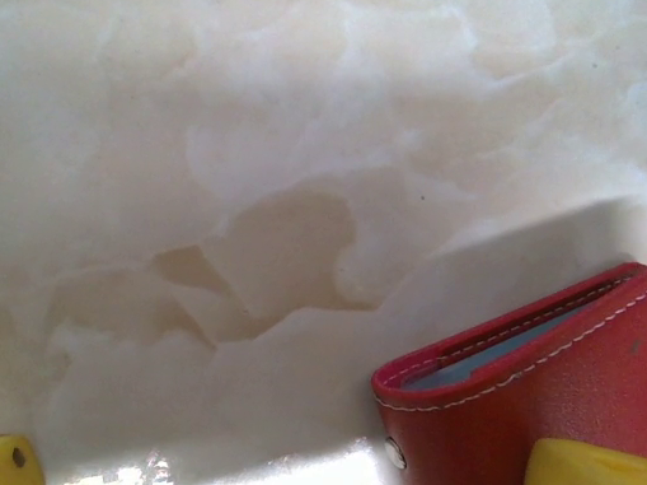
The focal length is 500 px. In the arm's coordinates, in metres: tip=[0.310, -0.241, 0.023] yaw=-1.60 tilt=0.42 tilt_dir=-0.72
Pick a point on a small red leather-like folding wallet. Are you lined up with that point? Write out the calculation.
Small red leather-like folding wallet: pixel (585, 363)
Spot straight below the gripper: (264, 436)
Offset right in the image ~ 0.056 m
Offset up in the image ~ 0.019 m
Image right, in the arm's axes = (cos(yaw), sin(yaw)) = (cos(-1.60), sin(-1.60)) = (-0.029, -1.000)
Image up, in the arm's axes = (-sin(yaw), cos(yaw)) = (1.000, -0.029)
Move = offset right * image right + offset up * image up = 0.056 * (-0.029, -1.000) + 0.019 * (1.000, -0.029) = (0.017, -0.057) m
Target = tip + move = (0.310, -0.241) + (0.017, -0.057) = (0.327, -0.298) m
Length of the move = sqrt(0.017**2 + (-0.057)**2) = 0.059 m
Lined up (within 0.02 m)? 0.059 >= 0.02, so no
